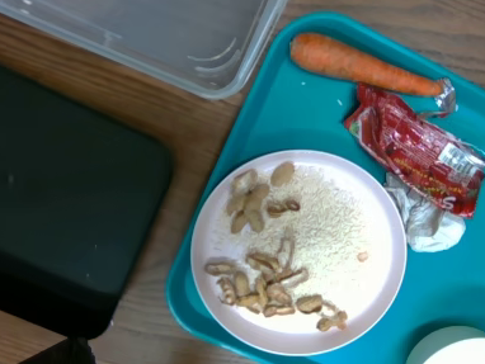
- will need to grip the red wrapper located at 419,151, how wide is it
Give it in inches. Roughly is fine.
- 2 in
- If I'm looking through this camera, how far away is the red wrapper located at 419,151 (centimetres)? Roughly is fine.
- 35 cm
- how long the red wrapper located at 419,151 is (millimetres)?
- 122 mm
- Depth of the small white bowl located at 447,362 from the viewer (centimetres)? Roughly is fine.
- 40 cm
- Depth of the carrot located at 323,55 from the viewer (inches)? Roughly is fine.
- 12 in
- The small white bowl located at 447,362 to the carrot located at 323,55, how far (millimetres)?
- 305 mm
